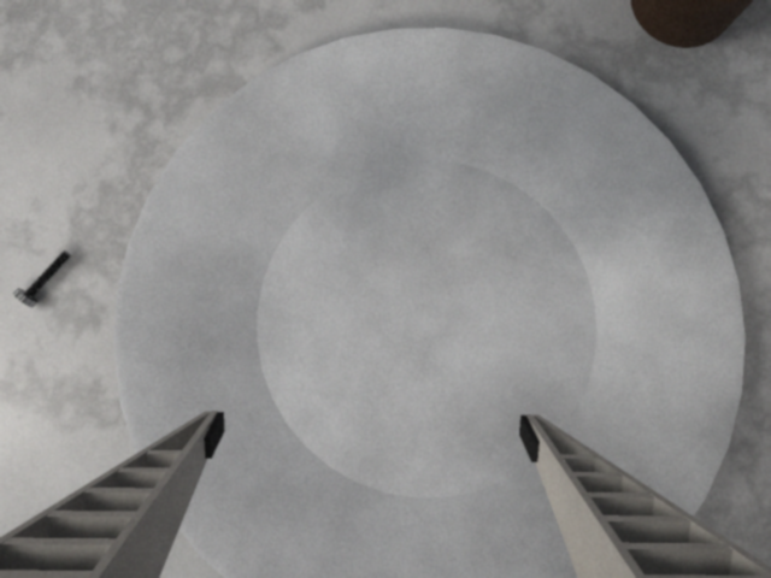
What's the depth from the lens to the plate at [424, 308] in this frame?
around 26.1 cm
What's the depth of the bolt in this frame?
around 26.0 cm
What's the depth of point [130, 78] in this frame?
around 28.1 cm
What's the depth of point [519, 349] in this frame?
around 25.8 cm
